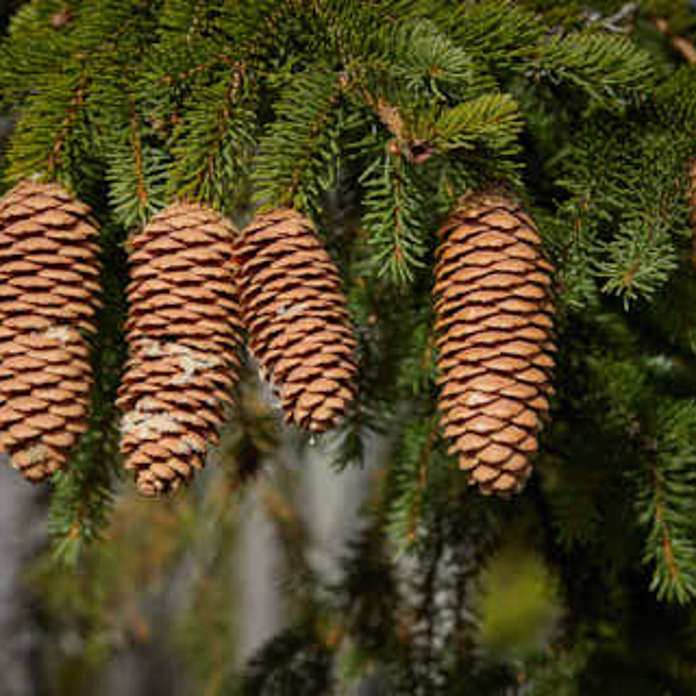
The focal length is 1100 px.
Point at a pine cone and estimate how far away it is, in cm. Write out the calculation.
Pixel: (492, 338)
Endpoints: (490, 192), (499, 494)
Size in the image = sqrt((499 - 490)^2 + (494 - 192)^2) = 302 px
True size ≈ 11.3 cm
Distance = focal length * true size / size in the image = 1100 * 11.3 / 302 = 41.2 cm
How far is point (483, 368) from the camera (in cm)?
41.1
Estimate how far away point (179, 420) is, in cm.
40.9
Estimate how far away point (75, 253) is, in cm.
43.2
